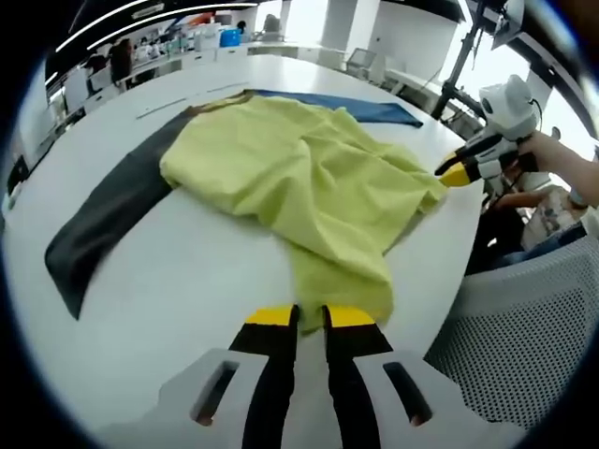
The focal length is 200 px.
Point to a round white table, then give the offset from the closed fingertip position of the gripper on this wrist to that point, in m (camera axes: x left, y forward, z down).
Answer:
(187, 281), offset (0.086, -0.002, -0.007)

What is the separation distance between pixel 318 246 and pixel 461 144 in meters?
0.546

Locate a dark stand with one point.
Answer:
[454, 75]

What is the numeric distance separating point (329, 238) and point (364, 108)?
1.121ft

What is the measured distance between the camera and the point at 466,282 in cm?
15.0

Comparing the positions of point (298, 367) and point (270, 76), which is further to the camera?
point (270, 76)

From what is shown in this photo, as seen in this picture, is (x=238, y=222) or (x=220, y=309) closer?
(x=220, y=309)

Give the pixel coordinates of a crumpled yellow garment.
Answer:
(309, 178)

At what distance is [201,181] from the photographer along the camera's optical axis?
168mm

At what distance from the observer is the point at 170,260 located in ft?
0.419

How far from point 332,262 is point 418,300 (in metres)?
0.080

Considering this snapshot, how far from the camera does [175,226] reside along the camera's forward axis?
14.5cm

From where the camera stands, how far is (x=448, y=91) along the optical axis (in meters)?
0.538

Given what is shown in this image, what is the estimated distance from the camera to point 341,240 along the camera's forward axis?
0.148 meters

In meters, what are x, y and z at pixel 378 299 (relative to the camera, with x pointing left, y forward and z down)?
(-0.052, 0.132, 0.057)

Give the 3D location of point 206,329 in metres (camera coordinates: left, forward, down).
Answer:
(0.067, 0.105, 0.071)

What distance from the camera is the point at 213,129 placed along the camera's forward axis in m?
0.228

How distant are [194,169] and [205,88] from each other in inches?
14.41

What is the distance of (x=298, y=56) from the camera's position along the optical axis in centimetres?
210.1

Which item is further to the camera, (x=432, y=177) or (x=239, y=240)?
(x=432, y=177)
